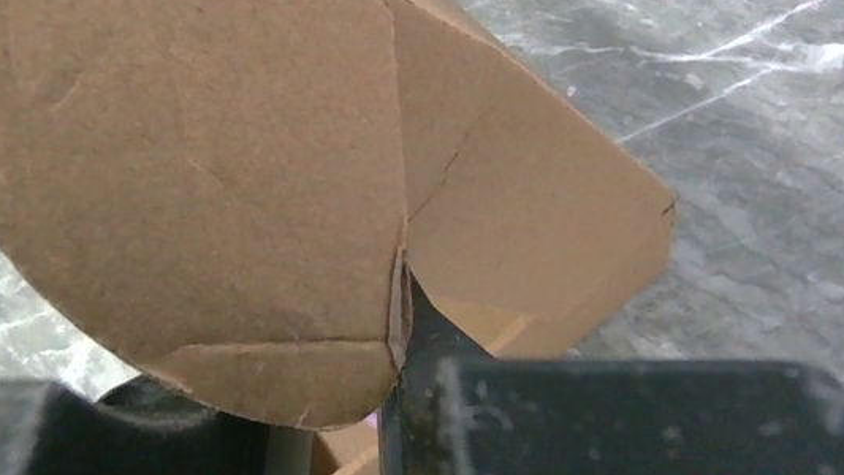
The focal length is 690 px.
How long is a straight line from the fingertips to the cardboard seen at (239, 130)? No need to be exact.
0.09 meters

